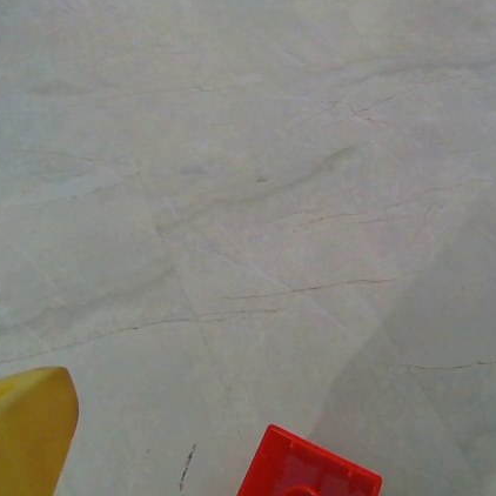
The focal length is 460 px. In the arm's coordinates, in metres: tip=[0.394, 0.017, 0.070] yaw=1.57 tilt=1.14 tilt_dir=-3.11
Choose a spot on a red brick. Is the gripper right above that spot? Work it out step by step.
Red brick: pixel (308, 475)
Spot straight below the gripper: (314, 432)
Gap right in the picture ≈ -0.002 m
Gap up in the picture ≈ -0.009 m
Picture right, in the arm's axes = (cos(yaw), sin(yaw)) = (cos(1.57), sin(1.57)) = (0.001, 1.000)
Picture up, in the arm's axes = (-sin(yaw), cos(yaw)) = (-1.000, 0.001)
Move = gap right × picture right + gap up × picture up = -0.002 × (0.001, 1.000) + (-0.009) × (-1.000, 0.001) = (0.009, -0.002) m
New position = tip + move = (0.394, 0.017) + (0.009, -0.002) = (0.403, 0.015) m
Distance to move = √(0.009² + (-0.002)²) = 0.009 m
Lined up (within 0.02 m)? 0.009 < 0.02, so yes
